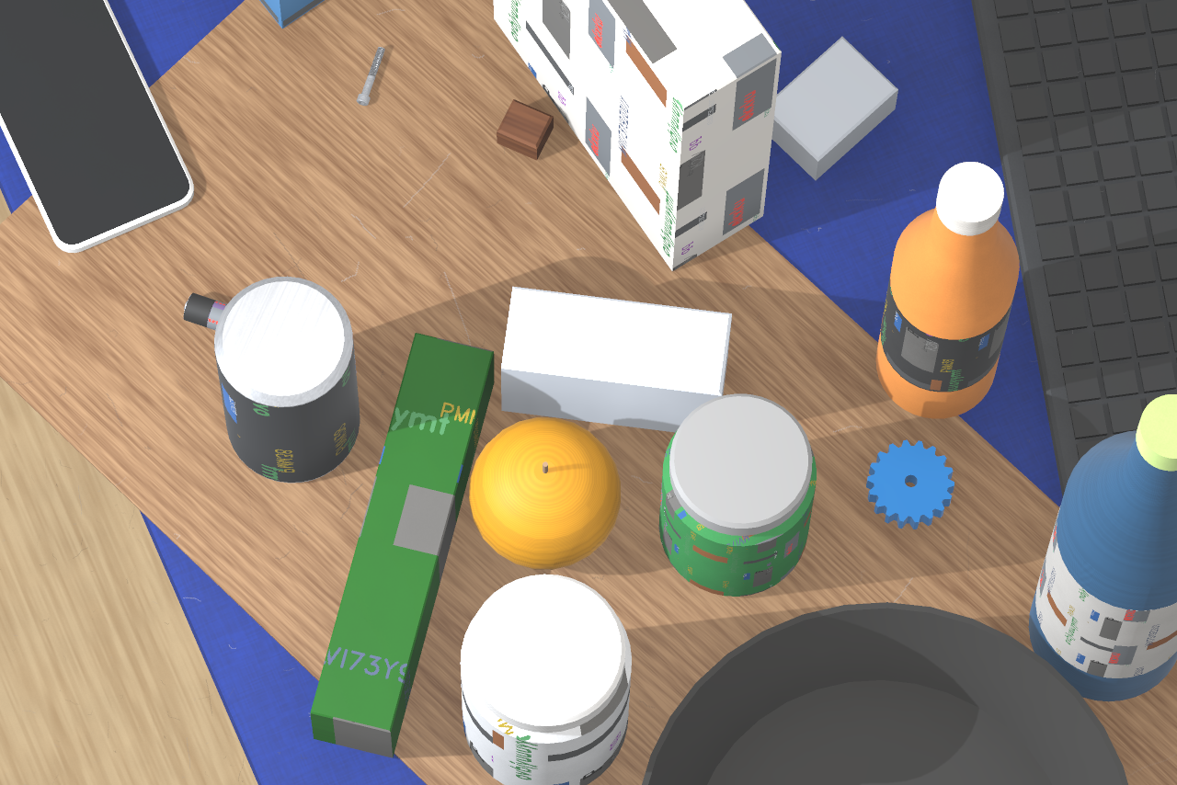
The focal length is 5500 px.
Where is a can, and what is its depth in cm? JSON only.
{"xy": [288, 379], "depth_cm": 260.7}
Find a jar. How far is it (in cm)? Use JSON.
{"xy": [545, 683], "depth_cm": 256.2}
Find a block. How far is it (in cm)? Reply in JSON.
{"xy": [525, 130], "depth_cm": 276.3}
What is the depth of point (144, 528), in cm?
358.3
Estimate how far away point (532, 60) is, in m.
2.774
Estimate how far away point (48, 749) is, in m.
3.533
